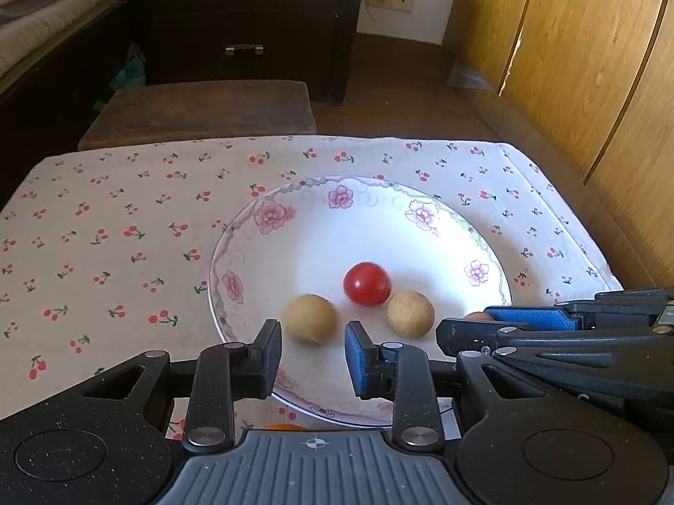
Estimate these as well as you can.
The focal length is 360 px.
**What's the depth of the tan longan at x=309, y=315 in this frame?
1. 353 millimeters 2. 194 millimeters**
2

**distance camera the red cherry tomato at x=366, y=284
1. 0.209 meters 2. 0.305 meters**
1

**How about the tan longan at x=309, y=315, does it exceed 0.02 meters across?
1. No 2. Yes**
2

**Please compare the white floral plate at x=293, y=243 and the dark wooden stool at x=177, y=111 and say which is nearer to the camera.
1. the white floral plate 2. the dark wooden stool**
1

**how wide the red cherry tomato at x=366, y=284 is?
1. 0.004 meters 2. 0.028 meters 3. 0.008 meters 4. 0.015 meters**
2

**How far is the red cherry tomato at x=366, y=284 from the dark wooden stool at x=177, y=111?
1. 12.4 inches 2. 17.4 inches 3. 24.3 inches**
1

